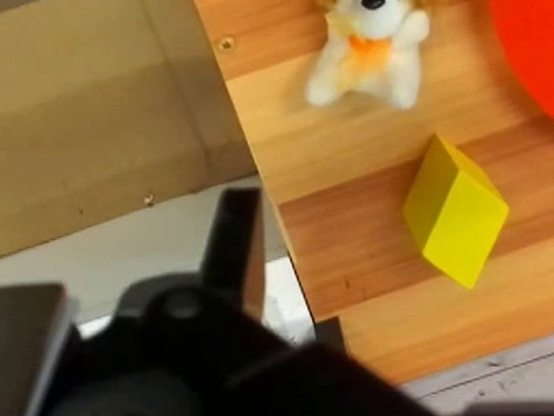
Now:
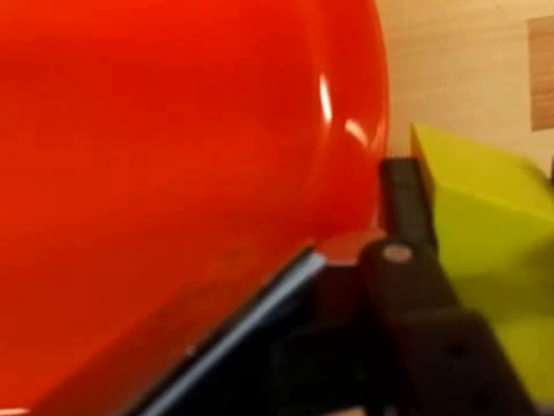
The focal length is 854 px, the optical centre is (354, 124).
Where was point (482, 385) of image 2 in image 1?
on the gripper
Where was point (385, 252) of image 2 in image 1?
on the gripper
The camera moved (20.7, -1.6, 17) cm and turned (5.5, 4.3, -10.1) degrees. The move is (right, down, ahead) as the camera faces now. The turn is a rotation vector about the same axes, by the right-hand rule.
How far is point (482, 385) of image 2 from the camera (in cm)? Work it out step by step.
Match in image 1: it moves with the camera, so can't triangulate
Estimated depth ≈ 9.1 cm
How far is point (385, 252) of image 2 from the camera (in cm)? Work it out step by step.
Match in image 1: it moves with the camera, so can't triangulate
Estimated depth ≈ 12.7 cm
